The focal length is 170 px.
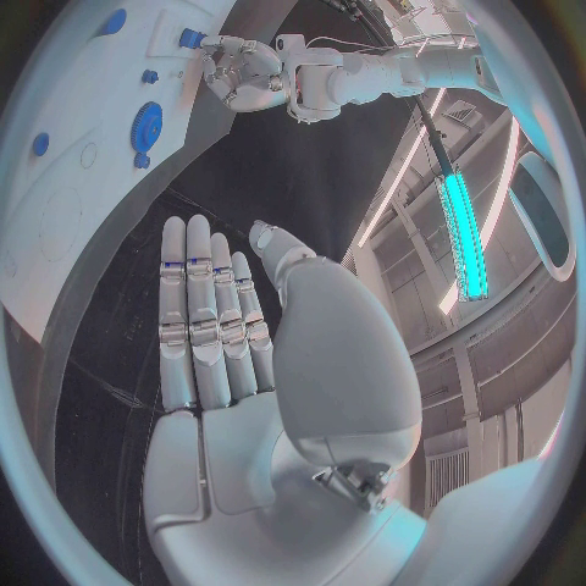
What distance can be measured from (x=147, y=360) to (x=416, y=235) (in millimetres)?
2790

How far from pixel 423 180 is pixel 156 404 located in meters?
4.054

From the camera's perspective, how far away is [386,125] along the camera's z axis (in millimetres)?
718

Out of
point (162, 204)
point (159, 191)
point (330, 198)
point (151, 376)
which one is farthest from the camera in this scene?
point (330, 198)

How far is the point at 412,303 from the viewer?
222.7cm

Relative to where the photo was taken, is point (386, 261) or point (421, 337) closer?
point (421, 337)

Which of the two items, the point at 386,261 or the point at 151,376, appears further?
the point at 386,261

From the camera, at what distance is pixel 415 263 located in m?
2.217

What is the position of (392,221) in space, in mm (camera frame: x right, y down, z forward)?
(1974, -1065, 2600)

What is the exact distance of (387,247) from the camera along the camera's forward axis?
2751 mm

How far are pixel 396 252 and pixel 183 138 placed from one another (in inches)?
126.11

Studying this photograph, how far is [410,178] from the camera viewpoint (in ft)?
7.476

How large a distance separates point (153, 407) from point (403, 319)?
10.215ft

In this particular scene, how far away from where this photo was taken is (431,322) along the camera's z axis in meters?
1.864

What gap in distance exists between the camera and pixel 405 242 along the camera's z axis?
2.371m

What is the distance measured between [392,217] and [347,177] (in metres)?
2.411

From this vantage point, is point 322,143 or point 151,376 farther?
point 322,143

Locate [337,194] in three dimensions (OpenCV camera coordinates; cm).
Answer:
(31.2, -48.2, 91.7)

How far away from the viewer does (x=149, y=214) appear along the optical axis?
0.623 metres

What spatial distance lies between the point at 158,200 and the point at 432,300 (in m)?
3.152

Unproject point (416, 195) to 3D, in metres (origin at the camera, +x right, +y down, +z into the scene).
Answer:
(2.340, -1.396, 2.221)

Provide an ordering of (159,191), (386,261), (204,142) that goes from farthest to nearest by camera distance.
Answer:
(386,261), (204,142), (159,191)

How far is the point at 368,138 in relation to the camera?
0.754 m
